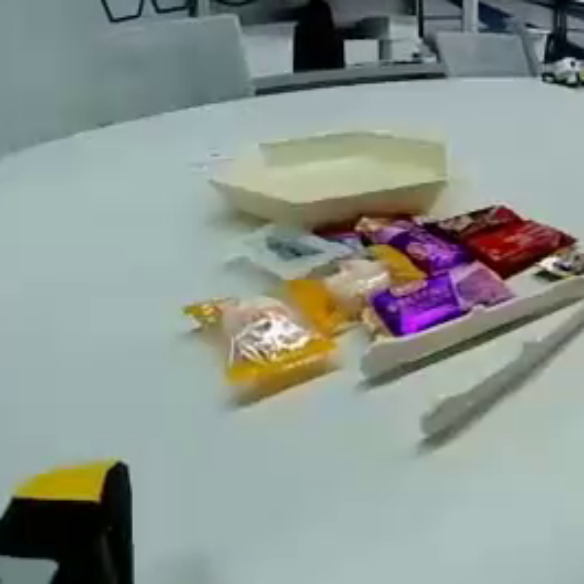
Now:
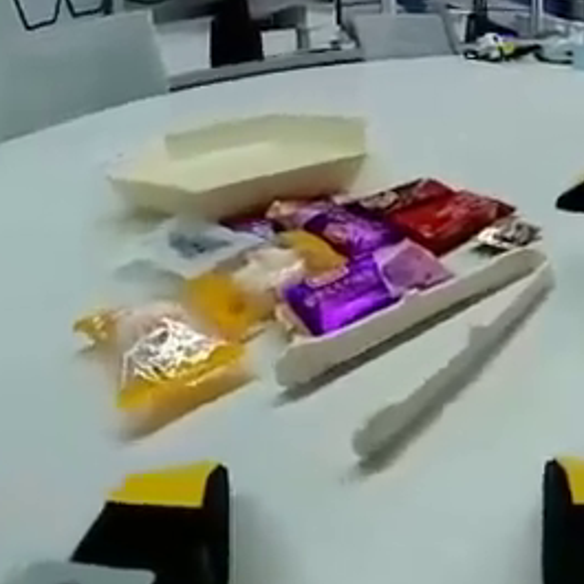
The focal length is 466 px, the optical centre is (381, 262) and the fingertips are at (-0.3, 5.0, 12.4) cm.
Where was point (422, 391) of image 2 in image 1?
[481, 388]
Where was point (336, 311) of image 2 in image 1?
[414, 318]
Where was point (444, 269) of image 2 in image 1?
[507, 290]
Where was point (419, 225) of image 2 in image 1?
[489, 250]
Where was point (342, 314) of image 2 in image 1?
[419, 320]
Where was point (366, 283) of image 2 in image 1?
[441, 296]
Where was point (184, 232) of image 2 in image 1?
[281, 237]
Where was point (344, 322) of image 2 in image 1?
[421, 328]
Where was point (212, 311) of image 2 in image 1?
[310, 309]
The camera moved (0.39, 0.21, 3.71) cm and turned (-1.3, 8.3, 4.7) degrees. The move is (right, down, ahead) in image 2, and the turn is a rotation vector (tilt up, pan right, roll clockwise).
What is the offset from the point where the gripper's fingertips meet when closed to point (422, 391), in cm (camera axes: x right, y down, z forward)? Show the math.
In image 1: (481, 388)
Lens distortion: too large to triangulate
Estimated depth ≈ 15.2 cm
Right of the camera = (x − centre x) × depth / focal length = (422 − 381) × 15.2 / 466 = 1.3 cm
Down from the camera = (y − centre y) × depth / focal length = (391 − 262) × 15.2 / 466 = 4.2 cm
From the fingertips = (right, down, depth) − fingertips = (1.3, 4.2, 15.2) − (-0.3, 5.0, 12.4) = (1.6, -0.8, 2.8) cm
Between the fingers? no
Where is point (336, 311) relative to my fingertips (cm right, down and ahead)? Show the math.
In image 1: (414, 318)
Lens distortion: too large to triangulate
Estimated depth ≈ 18.5 cm
Right of the camera = (x − centre x) × depth / focal length = (336 − 381) × 18.5 / 466 = -1.8 cm
Down from the camera = (y − centre y) × depth / focal length = (311 − 262) × 18.5 / 466 = 1.9 cm
From the fingertips = (right, down, depth) − fingertips = (-1.8, 1.9, 18.5) − (-0.3, 5.0, 12.4) = (-1.5, -3.1, 6.1) cm
Between the fingers? no
